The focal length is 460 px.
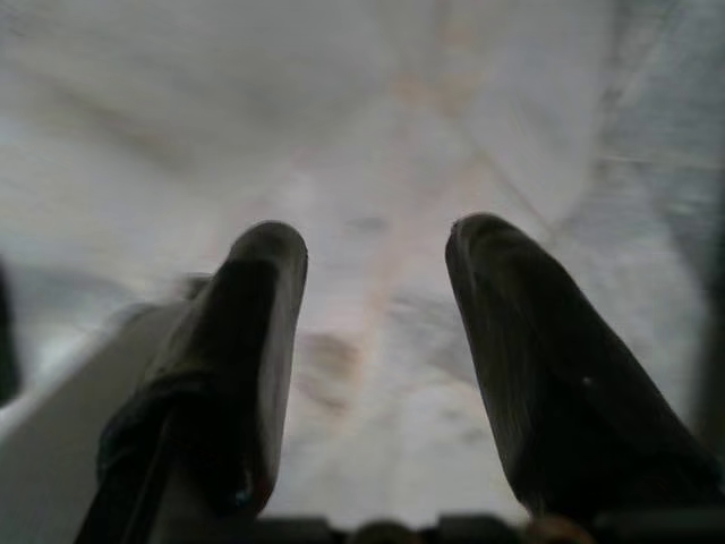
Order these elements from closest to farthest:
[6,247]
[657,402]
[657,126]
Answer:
[657,402] < [6,247] < [657,126]

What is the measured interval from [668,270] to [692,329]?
0.398ft

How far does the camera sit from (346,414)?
0.675m

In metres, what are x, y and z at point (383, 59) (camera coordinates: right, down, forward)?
(0.028, -0.277, 0.612)

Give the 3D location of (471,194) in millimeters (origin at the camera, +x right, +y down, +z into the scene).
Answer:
(157, -104, 661)

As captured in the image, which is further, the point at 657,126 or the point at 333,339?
the point at 657,126

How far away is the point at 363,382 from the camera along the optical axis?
0.671m

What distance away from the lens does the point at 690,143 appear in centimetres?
79.4

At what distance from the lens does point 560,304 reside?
0.064 m

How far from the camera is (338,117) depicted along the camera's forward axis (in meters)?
0.610

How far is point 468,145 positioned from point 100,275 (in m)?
0.523

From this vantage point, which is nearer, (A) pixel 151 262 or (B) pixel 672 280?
(A) pixel 151 262

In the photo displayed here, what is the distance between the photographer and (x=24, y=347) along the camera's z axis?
1.900 feet

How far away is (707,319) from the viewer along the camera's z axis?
2.710 ft

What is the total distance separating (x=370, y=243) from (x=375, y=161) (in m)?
0.112

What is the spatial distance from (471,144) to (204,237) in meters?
0.391

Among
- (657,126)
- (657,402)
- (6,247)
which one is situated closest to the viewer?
(657,402)

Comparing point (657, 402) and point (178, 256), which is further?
point (178, 256)

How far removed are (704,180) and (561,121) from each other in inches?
12.53

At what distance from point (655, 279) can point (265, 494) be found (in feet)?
2.961

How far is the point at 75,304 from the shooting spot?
579 millimetres

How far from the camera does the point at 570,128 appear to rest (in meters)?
0.715

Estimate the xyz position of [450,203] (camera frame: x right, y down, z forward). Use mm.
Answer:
(125, -90, 655)
